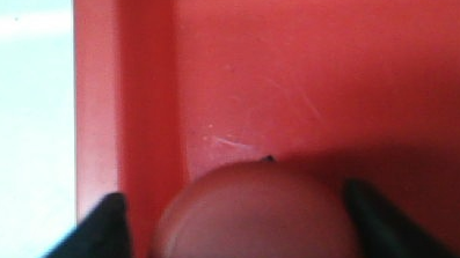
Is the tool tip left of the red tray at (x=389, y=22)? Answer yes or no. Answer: yes
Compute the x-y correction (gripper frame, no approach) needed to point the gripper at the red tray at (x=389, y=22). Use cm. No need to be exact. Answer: You'd move 5 cm right and 2 cm up.
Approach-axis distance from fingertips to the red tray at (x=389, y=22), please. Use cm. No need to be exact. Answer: Something like 8 cm.
